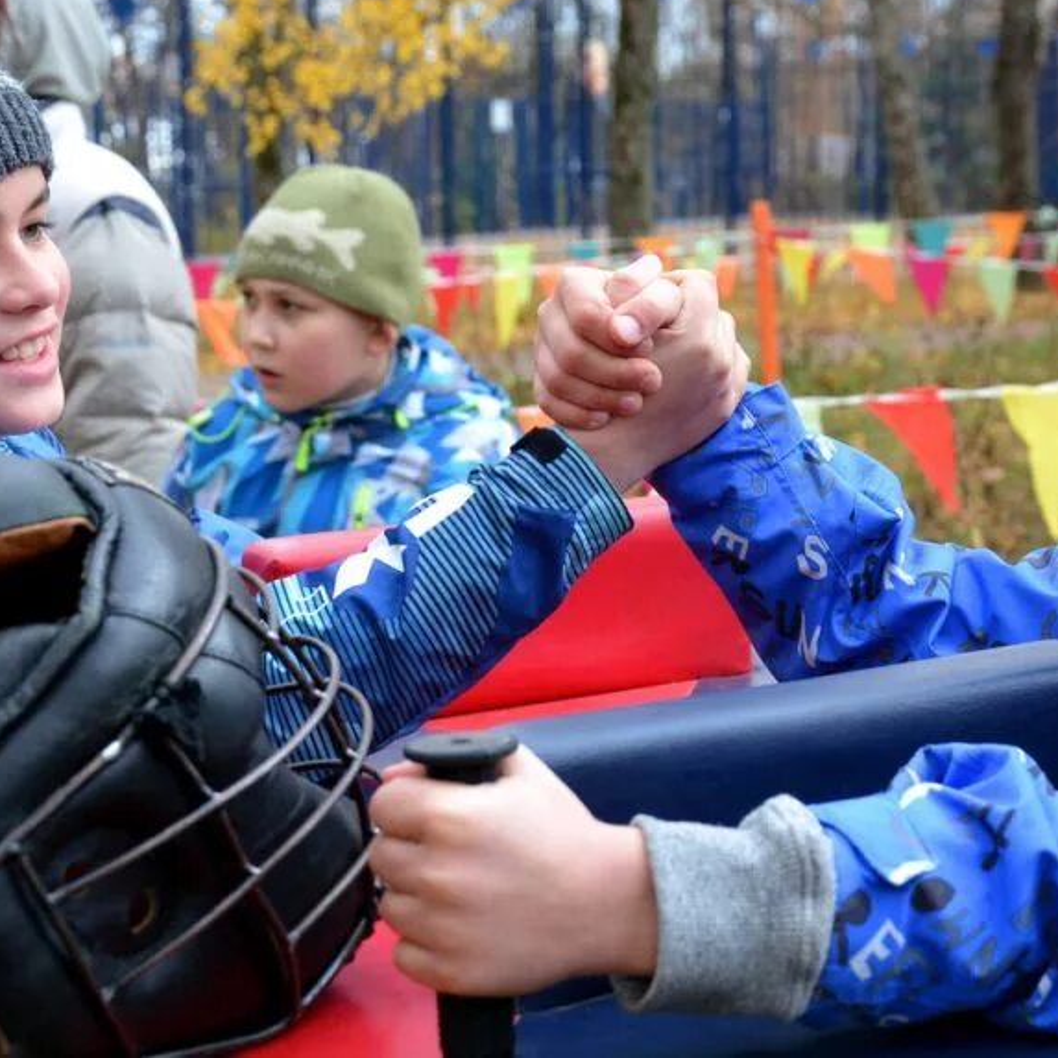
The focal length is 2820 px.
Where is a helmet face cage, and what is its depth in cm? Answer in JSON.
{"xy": [191, 865], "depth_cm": 112.1}
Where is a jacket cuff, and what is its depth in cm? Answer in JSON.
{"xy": [737, 914], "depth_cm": 112.1}
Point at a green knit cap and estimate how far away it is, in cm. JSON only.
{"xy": [340, 242], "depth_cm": 241.0}
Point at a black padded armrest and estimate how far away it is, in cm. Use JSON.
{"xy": [844, 732], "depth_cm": 125.2}
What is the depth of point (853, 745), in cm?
125.4
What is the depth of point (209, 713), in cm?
110.7
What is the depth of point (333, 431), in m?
2.380
